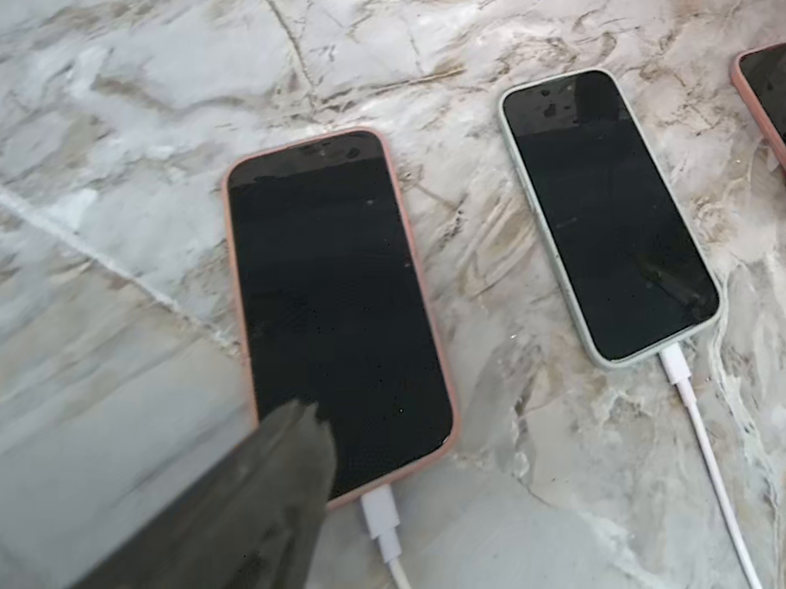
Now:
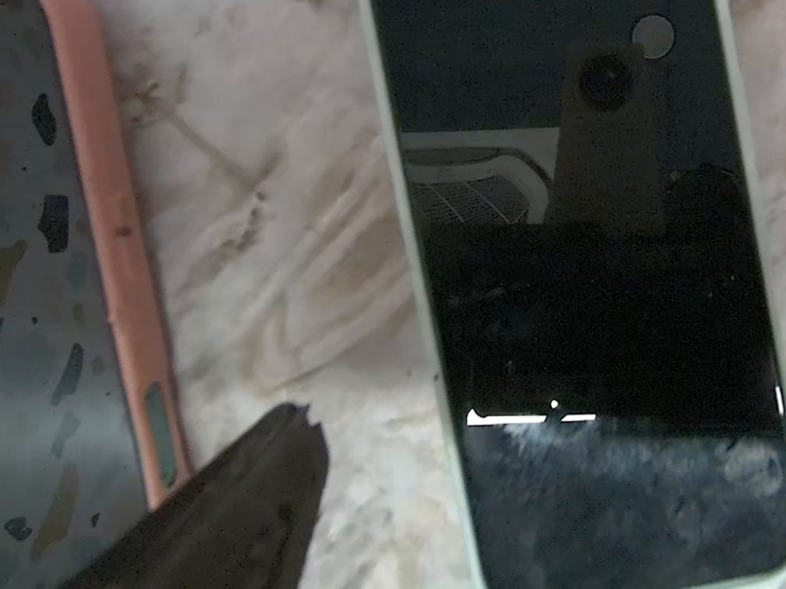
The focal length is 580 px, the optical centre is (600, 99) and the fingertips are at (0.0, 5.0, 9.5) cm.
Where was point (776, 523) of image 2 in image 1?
[706, 297]
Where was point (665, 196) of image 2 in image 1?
[631, 178]
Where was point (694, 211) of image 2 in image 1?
[642, 184]
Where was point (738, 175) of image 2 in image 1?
[653, 166]
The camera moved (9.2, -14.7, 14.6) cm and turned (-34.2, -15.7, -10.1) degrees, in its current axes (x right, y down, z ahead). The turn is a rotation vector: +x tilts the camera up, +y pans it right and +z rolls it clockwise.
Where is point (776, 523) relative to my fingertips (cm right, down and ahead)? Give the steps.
Same point in image 1: (706, 297)
Lens distortion: small
With the camera's turn undone = (706, 297) rotated by (34.2, 15.7, 10.1) degrees = (873, -27)
Parallax in y = -27 - 523 = -550 px
Pixels from centre = -27 - 99 = -126 px
Depth = (focal length × move down - pixels from centre × move ahead) / parallax = (580 × (-14.7) - (-126) × 14.6) / (-550) = (-8526 - (-1839.6)) / (-550) = -6686.4 / (-550) = 12.2 cm
Right of the camera ≈ 3.7 cm
Down from the camera ≈ 8.3 cm
Offset = (right, down, depth) - fingertips = (3.7, 8.3, 12.2) - (0.0, 5.0, 9.5) = (3.7, 3.3, 2.7) cm
If I closed now, would that point be between the fingertips? no
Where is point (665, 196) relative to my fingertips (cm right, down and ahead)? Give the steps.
Same point in image 1: (631, 178)
Lens distortion: small
With the camera's turn undone = (631, 178) rotated by (34.2, 15.7, 10.1) degrees = (831, -174)
Parallax in y = -174 - 196 = -370 px
Pixels from centre = -174 - 99 = -273 px
Depth = (focal length × move down - pixels from centre × move ahead) / parallax = (580 × (-14.7) - (-273) × 14.6) / (-370) = (-8526 - (-3985.8)) / (-370) = -4540.2 / (-370) = 12.3 cm
Right of the camera ≈ 1.4 cm
Down from the camera ≈ 1.9 cm
Offset = (right, down, depth) - fingertips = (1.4, 1.9, 12.3) - (0.0, 5.0, 9.5) = (1.4, -3.1, 2.8) cm
If I closed now, would that point be between the fingertips? no
